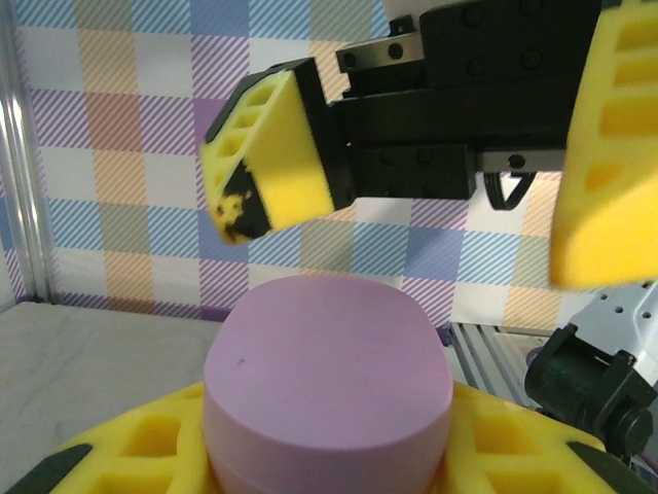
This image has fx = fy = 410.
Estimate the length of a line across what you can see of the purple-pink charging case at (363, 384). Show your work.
Physical span ≈ 3.5 cm
Edge pixels: (205, 384), (451, 384)
Span in the image = 451 - 205 = 246 px
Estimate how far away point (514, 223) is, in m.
0.635
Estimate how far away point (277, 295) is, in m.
0.081
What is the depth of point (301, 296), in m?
0.081
